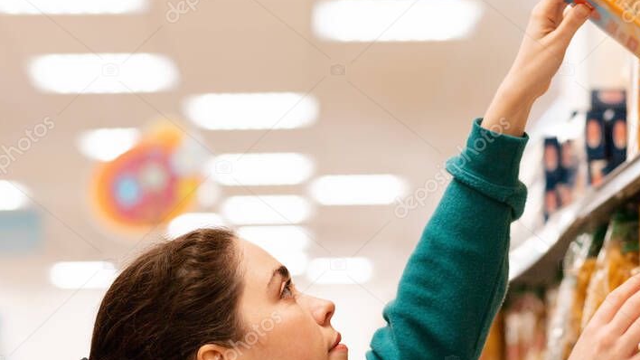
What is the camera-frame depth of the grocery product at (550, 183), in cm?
268.0
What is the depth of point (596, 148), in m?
2.262
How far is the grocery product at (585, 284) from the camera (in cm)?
226.4
